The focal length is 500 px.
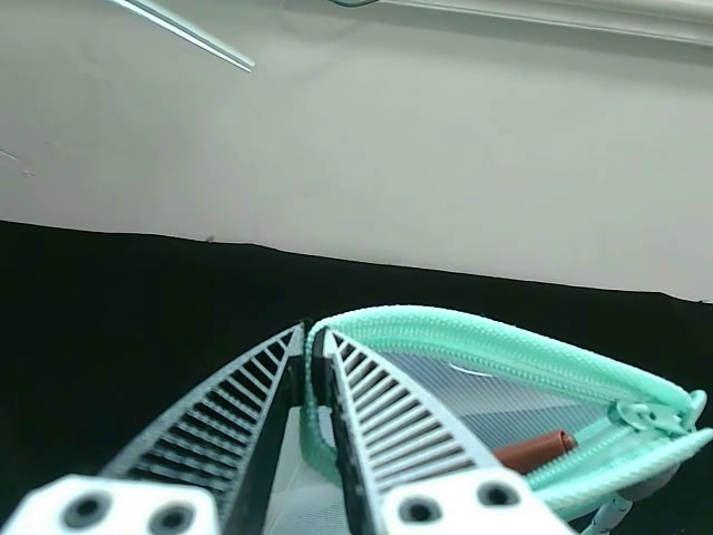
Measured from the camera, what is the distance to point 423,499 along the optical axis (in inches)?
2.93

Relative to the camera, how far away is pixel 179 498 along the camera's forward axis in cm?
7.2

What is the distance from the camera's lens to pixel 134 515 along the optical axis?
70 millimetres

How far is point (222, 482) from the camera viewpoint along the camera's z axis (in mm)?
87

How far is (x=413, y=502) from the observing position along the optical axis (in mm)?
75

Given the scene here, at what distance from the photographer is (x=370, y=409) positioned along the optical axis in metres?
0.10
